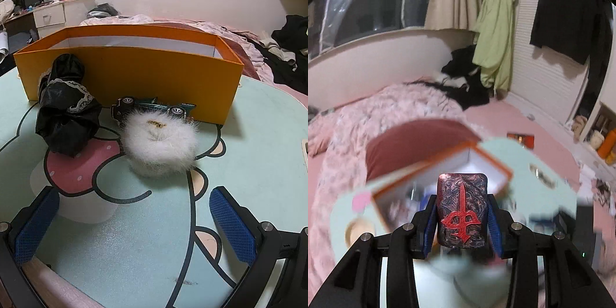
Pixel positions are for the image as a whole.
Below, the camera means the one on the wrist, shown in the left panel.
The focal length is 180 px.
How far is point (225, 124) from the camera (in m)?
0.17
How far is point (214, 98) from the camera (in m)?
0.15
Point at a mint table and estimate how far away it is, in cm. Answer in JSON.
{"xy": [251, 175], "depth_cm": 12.3}
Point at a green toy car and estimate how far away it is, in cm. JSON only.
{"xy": [155, 106], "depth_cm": 14.2}
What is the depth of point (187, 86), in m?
0.15
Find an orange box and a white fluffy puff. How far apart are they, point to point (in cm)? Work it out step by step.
Orange box: at (128, 73), depth ≈ 15.0 cm
White fluffy puff: at (161, 145), depth ≈ 11.6 cm
Difference across the image ≈ 6.5 cm
Depth difference = 15.0 − 11.6 = 3.4 cm
Distance = √(difference across the image² + depth difference²) = √(6.5² + 3.4²) = 7.3 cm
